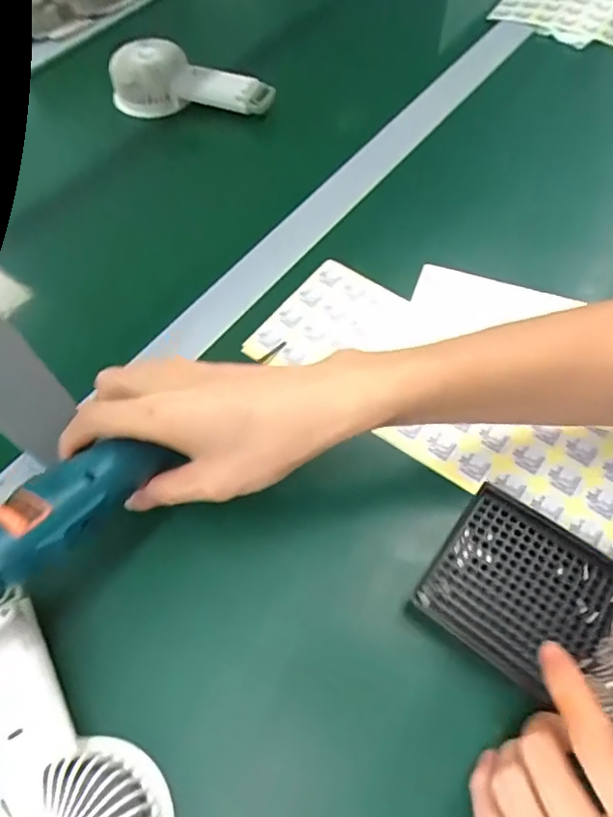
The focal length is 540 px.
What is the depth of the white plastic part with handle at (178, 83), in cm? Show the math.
Opposite edges: (112, 86), (274, 87)
True span ≈ 17.3 cm
Apparent span = √((274 - 112)² + (87 - 86)²) = 162 px
Distance from the camera = focal length × true span / apparent span = 540 × 17.3 / 162 = 57.7 cm
